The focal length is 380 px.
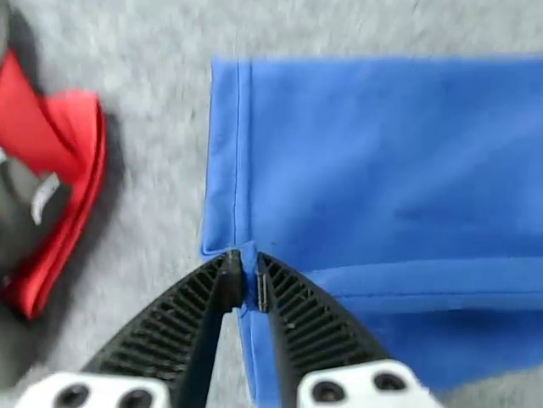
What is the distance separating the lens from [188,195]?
0.197 meters

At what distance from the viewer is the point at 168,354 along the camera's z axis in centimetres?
8.4

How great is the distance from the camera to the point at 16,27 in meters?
0.213

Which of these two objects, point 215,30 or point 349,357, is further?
point 215,30

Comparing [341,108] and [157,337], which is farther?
[341,108]

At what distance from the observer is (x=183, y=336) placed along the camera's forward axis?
3.51 inches

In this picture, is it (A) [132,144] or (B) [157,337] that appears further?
(A) [132,144]

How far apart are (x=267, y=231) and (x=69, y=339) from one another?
0.371 ft

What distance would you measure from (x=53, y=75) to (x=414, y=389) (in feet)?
0.720

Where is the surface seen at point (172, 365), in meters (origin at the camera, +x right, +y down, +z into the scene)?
(-0.018, 0.035, 0.081)

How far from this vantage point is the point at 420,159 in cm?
18.3

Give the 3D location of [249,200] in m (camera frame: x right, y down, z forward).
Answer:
(-0.005, 0.001, 0.182)

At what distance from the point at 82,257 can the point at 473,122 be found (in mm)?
203

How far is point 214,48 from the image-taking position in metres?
0.205

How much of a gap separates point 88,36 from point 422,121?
0.590ft

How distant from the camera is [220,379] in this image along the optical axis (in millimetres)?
188

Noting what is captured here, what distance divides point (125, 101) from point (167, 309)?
0.458 ft

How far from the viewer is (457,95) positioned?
0.621 feet

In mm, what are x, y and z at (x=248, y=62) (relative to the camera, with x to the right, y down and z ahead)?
(-6, -71, 200)

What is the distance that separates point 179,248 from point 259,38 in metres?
0.117

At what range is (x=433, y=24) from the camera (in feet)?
0.662
